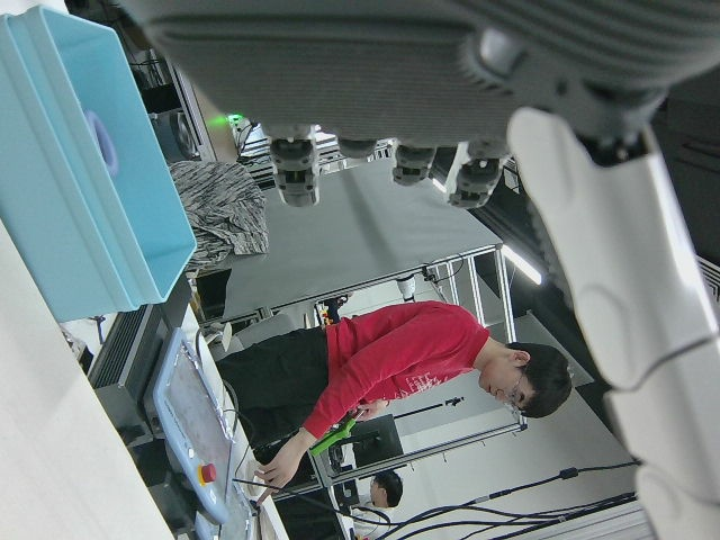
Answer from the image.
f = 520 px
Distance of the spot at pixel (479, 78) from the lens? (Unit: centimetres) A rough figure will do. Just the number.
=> 8
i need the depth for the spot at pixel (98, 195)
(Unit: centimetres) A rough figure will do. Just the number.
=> 54
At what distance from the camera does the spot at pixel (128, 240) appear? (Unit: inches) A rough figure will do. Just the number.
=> 22
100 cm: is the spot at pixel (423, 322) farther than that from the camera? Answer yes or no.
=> yes
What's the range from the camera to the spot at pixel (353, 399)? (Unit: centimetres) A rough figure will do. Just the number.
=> 159
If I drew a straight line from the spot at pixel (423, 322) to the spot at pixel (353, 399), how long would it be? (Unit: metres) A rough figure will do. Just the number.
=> 0.35
